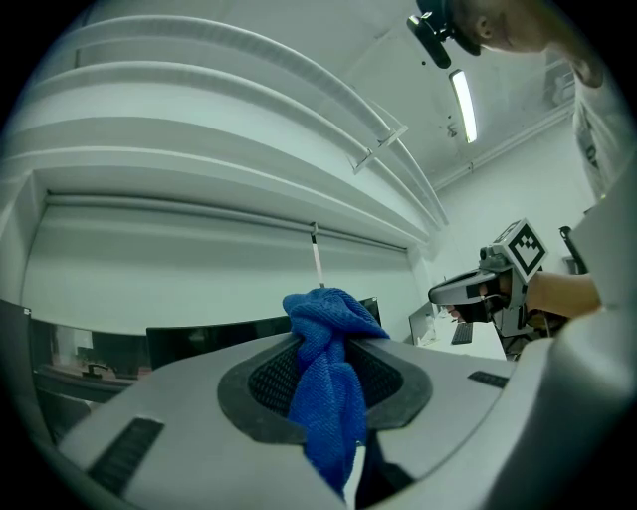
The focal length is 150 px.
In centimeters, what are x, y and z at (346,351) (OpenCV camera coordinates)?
(1.9, 6.9, 9.8)

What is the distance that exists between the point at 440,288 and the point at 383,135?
0.928 metres

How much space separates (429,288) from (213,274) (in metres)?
2.422

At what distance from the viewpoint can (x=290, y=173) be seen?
873mm

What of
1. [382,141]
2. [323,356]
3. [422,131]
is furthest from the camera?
[422,131]

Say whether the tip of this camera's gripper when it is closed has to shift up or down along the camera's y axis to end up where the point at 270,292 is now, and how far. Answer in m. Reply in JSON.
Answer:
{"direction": "down", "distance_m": 0.137}

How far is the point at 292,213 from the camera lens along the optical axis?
937 mm

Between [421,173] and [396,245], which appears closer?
[421,173]

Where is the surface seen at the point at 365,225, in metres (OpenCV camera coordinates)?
(0.395, -0.266, 1.265)

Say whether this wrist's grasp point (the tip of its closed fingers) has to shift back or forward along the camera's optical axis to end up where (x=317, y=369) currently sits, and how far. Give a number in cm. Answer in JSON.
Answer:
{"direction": "back", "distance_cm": 2.3}

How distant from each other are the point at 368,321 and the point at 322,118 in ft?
2.955

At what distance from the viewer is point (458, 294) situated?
175 mm

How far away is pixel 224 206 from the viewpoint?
2.405ft

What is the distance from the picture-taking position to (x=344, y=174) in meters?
1.080

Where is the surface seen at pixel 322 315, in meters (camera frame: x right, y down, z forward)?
(0.002, 0.041, 0.099)

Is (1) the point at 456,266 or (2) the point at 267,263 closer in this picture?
(2) the point at 267,263

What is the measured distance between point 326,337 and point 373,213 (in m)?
1.571

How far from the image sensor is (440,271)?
2379 mm

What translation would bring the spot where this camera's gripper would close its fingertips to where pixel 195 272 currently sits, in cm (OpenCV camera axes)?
(-57.3, 2.1, 45.5)

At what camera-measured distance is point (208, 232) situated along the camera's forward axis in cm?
66.0

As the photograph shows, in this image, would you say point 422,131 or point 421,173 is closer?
point 421,173

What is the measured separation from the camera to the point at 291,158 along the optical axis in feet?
2.566

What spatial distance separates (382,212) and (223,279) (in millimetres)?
1519

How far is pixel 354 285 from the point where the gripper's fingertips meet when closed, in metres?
1.109

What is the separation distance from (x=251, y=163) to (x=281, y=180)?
20.2cm

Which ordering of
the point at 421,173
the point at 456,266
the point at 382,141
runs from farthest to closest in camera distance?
the point at 456,266
the point at 421,173
the point at 382,141

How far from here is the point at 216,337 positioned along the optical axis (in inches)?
8.89
